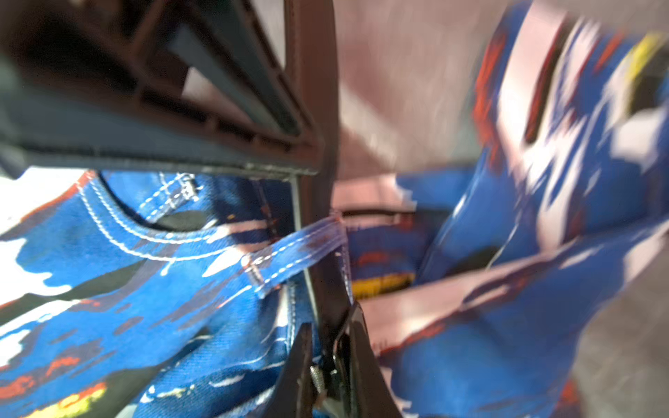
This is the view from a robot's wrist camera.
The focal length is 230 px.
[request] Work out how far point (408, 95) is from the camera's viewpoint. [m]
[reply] about 0.192 m
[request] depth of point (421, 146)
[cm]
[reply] about 18.5 cm
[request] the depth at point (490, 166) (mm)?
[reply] about 169 mm
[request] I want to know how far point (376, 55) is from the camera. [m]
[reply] about 0.199 m
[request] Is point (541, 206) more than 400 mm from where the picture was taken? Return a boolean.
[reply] false
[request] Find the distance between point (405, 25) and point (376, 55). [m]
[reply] about 0.035 m
